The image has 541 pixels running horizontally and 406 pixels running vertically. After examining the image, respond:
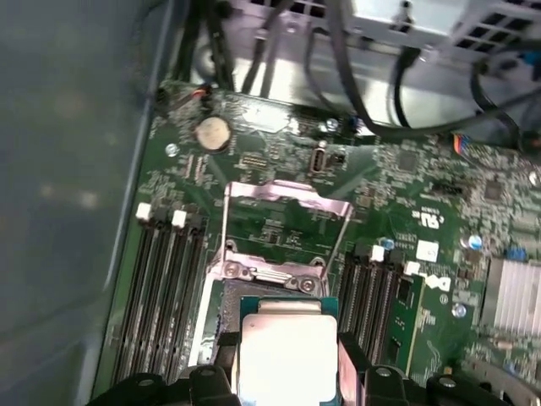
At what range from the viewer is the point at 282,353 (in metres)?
0.146

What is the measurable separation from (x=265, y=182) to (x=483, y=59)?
0.543ft

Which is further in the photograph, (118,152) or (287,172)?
(287,172)

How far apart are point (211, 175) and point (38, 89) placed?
109 mm

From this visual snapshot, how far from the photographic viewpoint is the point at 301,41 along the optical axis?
22.7cm

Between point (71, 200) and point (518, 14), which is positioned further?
point (518, 14)

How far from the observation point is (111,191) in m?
0.178

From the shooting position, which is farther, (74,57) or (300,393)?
(300,393)

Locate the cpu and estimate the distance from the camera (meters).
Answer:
(288,337), 0.147 meters

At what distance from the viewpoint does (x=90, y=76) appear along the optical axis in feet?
0.454

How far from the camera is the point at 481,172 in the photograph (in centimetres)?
21.3

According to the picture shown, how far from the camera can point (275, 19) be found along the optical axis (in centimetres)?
22.4

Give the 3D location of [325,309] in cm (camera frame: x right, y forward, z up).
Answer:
(2.6, 15.4, -4.7)

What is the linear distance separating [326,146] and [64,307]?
0.527ft

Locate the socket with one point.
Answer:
(254, 293)

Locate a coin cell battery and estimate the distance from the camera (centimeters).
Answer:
(212, 131), 20.3 centimeters

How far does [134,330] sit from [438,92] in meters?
0.250

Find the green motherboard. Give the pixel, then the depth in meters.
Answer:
(396,185), 0.211 meters

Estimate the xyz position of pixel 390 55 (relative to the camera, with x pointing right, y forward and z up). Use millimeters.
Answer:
(84, 228, 103)

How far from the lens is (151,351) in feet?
0.655

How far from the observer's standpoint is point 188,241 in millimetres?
203
